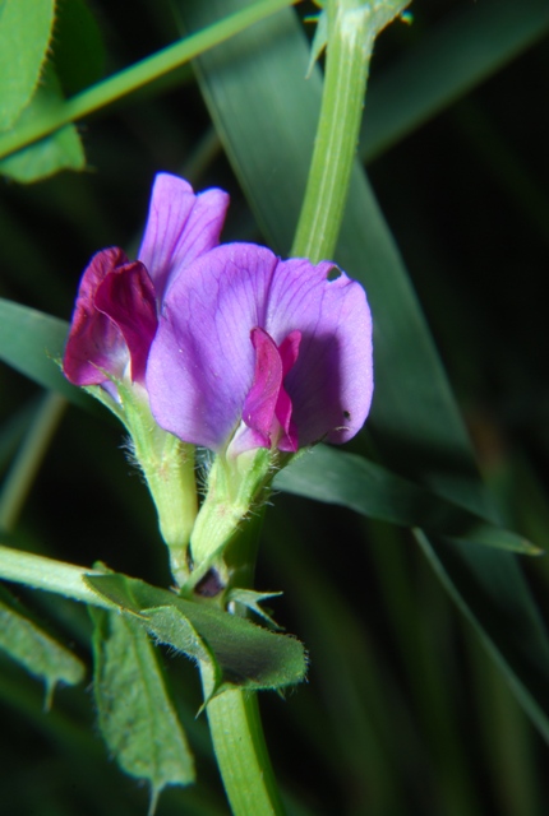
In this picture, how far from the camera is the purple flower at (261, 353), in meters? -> 0.078
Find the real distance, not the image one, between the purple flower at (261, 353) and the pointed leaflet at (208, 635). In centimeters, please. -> 1.6
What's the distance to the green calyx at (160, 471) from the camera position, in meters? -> 0.084
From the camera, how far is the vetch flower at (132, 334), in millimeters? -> 82
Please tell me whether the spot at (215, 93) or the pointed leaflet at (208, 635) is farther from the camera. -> spot at (215, 93)
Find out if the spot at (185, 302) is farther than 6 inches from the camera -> no
